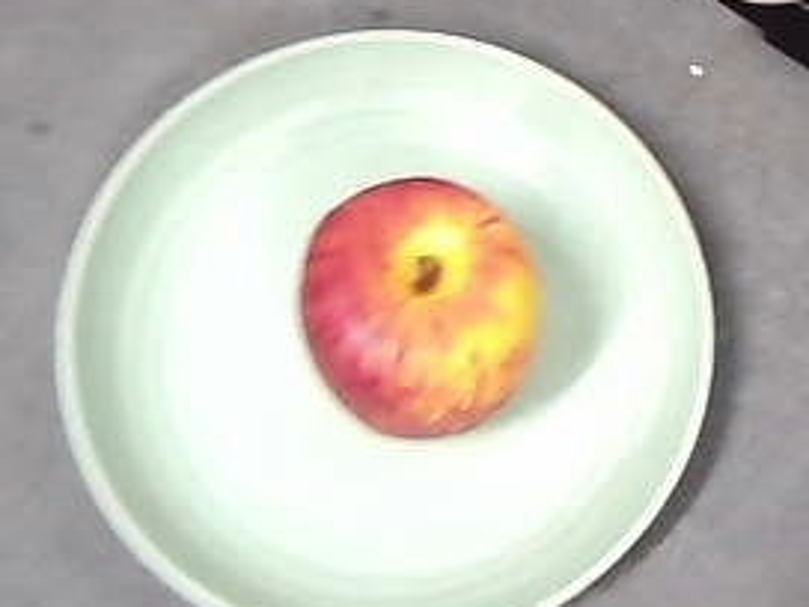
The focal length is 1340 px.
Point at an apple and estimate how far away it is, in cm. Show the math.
Position in the image: (417, 272)
Edge pixels: (420, 180), (420, 435)
Size in pixels = 435 − 180 = 255 px
Physical size ≈ 7.1 cm
Depth = focal length × physical size / size in pixels = 1340 × 7.1 / 255 = 37.3 cm
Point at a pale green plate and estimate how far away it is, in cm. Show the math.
Position in the image: (319, 534)
Edge pixels: (57, 343), (712, 343)
Size in pixels = 712 − 57 = 655 px
Physical size ≈ 19.9 cm
Depth = focal length × physical size / size in pixels = 1340 × 19.9 / 655 = 40.7 cm
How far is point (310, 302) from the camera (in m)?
0.367
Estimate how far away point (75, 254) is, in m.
0.418
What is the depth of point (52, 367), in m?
0.437
